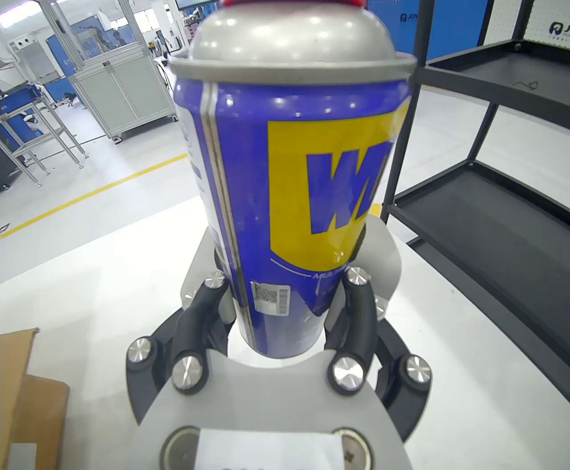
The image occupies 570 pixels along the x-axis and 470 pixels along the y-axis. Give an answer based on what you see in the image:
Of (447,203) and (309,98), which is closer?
(309,98)

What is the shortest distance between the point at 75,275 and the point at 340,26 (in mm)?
514

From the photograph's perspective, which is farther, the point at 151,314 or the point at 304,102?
the point at 151,314

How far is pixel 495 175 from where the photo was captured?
59.4cm

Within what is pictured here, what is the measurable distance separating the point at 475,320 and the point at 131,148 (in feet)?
10.36

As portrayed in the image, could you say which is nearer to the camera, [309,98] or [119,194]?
[309,98]

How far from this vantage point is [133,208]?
5.240 ft

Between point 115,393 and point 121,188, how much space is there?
2.09 meters

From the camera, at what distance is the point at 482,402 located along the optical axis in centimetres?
17.4

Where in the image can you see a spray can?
(289, 155)

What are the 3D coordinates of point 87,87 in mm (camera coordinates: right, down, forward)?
(-2142, -1606, 2282)

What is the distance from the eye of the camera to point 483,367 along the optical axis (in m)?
0.19

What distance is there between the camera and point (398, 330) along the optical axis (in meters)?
0.23

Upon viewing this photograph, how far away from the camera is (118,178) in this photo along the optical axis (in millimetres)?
2011

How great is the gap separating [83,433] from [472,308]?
46.8 centimetres

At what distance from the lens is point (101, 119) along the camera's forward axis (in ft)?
8.25

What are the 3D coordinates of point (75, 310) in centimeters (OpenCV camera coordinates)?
(-31.4, 13.3, 32.2)

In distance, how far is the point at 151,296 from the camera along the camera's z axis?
317mm
